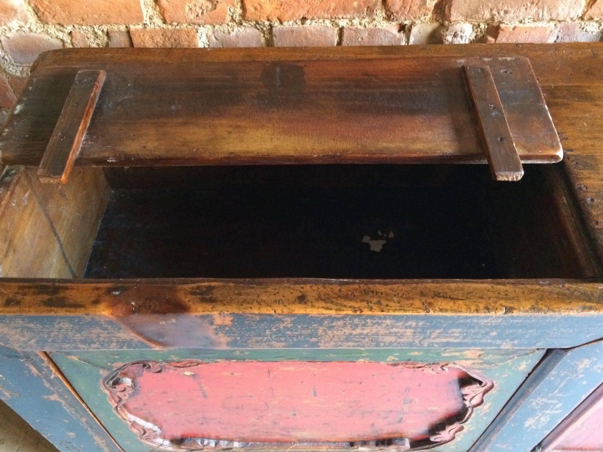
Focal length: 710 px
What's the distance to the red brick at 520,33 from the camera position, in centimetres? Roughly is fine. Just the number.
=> 194
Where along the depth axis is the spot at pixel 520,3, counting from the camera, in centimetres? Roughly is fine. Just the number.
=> 189
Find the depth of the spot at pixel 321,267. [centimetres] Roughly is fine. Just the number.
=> 208
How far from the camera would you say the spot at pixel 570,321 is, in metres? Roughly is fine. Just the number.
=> 1.44
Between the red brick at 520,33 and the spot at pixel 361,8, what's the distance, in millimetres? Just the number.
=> 443
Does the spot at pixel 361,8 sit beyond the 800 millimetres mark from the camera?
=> Yep.
